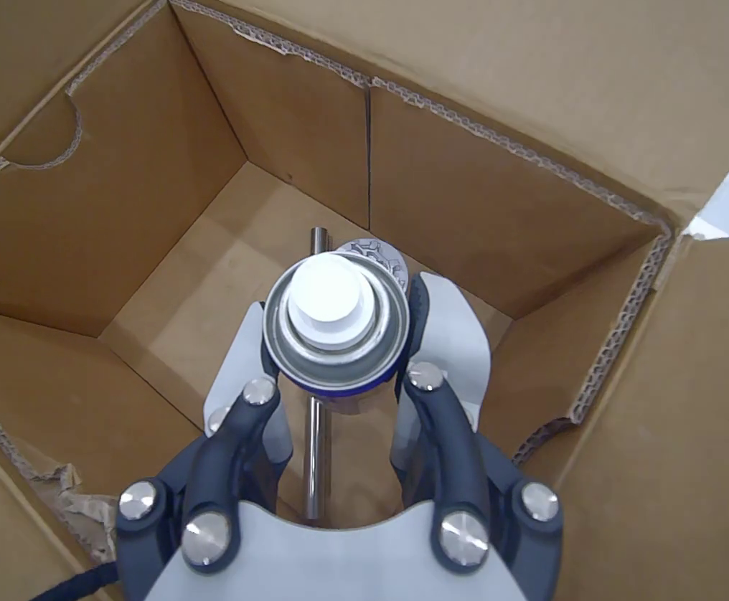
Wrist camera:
Compare the spray can located at (333, 328) with the metal rod located at (312, 439): which one is closer to the camera? Format: JSON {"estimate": "spray can"}
how far away is the open cardboard box located at (490, 144) from the camera in this shot
Use inches. Format: JSON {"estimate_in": 5.9}
the depth at point (261, 571)? Use inches. Format: JSON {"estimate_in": 2.4}
Give me the range from the camera to point (67, 75). Use inches. Format: JSON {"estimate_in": 6.8}
How far into the scene is point (313, 270), counting from the camera? Use inches. Format: JSON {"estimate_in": 3.6}
Identify whichever of point (247, 221) and point (235, 368) lies farther from the camera. Format: JSON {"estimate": "point (247, 221)"}
